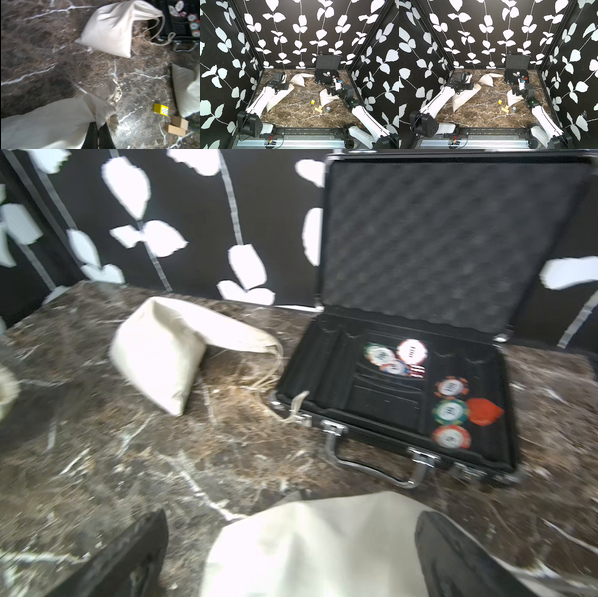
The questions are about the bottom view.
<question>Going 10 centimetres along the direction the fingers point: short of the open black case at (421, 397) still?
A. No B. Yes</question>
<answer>B</answer>
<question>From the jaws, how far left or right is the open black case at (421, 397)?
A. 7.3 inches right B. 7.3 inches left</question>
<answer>A</answer>
